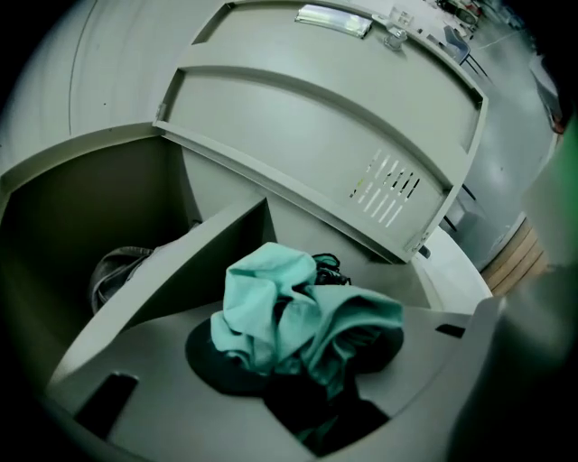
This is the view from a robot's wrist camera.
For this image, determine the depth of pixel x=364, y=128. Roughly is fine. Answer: ~100 mm
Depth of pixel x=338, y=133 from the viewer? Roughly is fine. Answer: ~109 mm
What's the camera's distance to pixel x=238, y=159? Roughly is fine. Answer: ~133 mm
